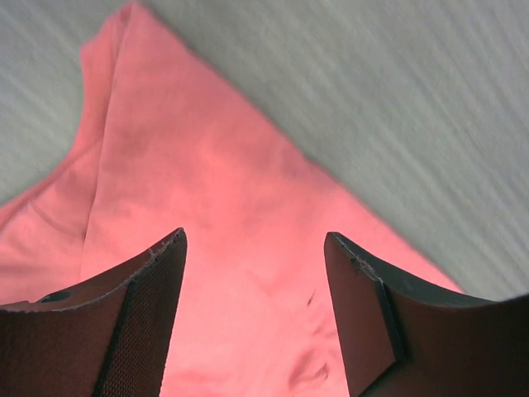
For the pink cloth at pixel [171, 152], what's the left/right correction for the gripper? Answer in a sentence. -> The lateral shift required before the jaws line up with the pink cloth at pixel [171, 152] is 0.057 meters left.
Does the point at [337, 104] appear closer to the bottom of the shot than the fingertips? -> No.
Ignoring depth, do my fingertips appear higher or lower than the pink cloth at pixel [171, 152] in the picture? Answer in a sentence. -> The fingertips are lower in the picture.
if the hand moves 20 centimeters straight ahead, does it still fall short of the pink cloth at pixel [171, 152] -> No
